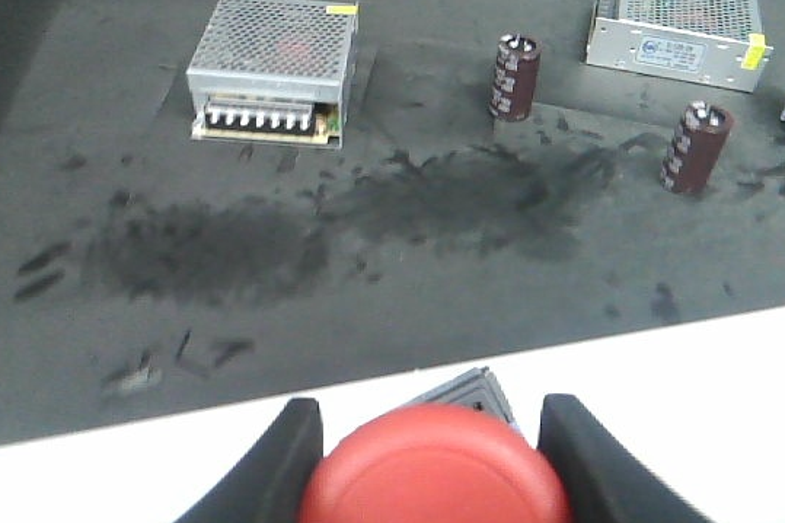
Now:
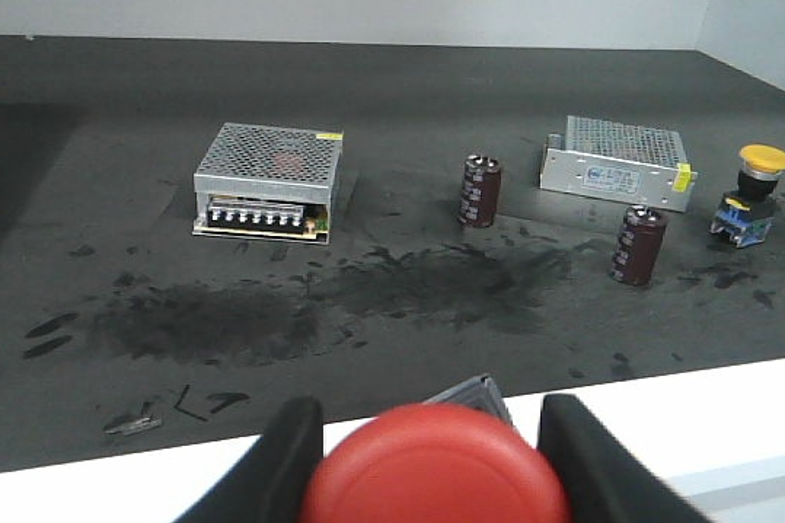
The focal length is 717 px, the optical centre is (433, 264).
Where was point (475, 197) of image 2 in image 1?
[508, 88]
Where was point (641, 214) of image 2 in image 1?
[701, 116]
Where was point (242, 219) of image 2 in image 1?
[244, 122]
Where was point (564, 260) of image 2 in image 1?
[608, 162]
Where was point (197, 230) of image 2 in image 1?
[196, 135]
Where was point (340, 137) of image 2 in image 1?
[354, 10]
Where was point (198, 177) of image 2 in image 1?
[192, 74]
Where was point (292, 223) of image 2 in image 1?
[299, 127]
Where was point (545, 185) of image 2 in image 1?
[592, 60]
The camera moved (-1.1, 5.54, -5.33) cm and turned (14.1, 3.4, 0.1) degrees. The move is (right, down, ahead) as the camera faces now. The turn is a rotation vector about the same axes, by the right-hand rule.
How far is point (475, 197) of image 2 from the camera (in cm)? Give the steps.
Same point in image 1: (508, 88)
Lens distortion: small
With the camera's turn undone = (508, 88) rotated by (-14.1, -3.4, -0.1) degrees = (463, 268)
Shift in y = 268 − 197 = 71 px
Pixels from centre = 268 − 264 = 4 px
Depth = (focal length × move down − pixels from centre × move ahead) / shift = (717 × 5.54 − 4 × (-5.33)) / 71 = (3972.18 − (-21.32)) / 71 = 3993.5 / 71 = 56.2 cm
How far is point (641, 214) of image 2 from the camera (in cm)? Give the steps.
Same point in image 1: (701, 116)
Lens distortion: small
With the camera's turn undone = (701, 116) rotated by (-14.1, -3.4, -0.1) degrees = (649, 295)
Shift in y = 295 − 214 = 81 px
Pixels from centre = 295 − 264 = 31 px
Depth = (focal length × move down − pixels from centre × move ahead) / shift = (717 × 5.54 − 31 × (-5.33)) / 81 = (3972.18 − (-165.23)) / 81 = 4137.41 / 81 = 51.1 cm
